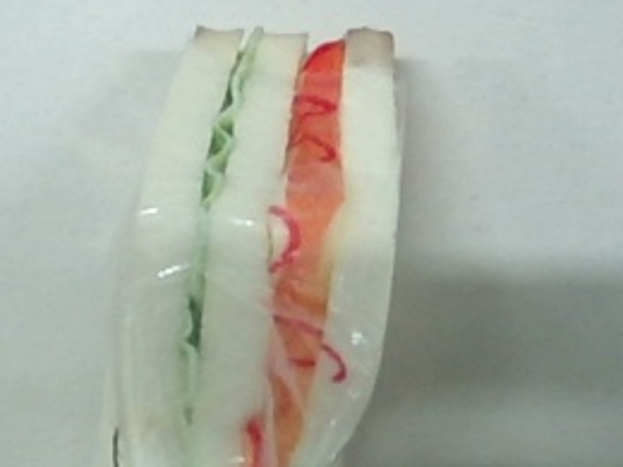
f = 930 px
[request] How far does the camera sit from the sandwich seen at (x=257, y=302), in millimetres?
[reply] 153 mm
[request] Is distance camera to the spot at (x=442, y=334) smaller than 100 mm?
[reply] no
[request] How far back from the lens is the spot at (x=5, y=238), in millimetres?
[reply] 241 mm
